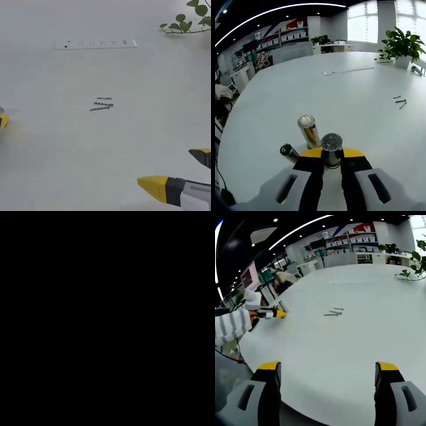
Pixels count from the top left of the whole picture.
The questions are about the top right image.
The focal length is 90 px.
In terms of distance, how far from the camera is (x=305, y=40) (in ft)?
13.168

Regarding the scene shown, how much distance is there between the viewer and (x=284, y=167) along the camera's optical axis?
0.375 feet

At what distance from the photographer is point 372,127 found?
0.504 feet

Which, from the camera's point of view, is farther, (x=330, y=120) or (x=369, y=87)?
(x=369, y=87)

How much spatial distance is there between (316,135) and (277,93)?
0.242 meters

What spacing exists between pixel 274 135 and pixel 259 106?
146 mm

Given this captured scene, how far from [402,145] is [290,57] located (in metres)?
1.014

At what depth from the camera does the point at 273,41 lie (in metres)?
3.451

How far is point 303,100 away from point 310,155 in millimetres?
172

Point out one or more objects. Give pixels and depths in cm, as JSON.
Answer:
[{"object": "short upright metal pin", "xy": [332, 144], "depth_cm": 8.6}]

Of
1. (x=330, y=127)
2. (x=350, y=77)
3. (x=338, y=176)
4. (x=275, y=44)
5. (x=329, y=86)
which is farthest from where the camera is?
(x=275, y=44)

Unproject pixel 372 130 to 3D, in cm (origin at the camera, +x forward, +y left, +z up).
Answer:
(14.8, -9.6, -4.7)

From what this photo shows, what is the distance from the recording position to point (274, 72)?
526mm

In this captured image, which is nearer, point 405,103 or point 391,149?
point 391,149

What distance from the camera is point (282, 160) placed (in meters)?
0.124

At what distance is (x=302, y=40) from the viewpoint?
13.025ft

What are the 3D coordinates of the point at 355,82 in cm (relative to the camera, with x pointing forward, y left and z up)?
(29.3, -11.6, 7.8)

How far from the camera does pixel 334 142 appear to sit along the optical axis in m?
0.087
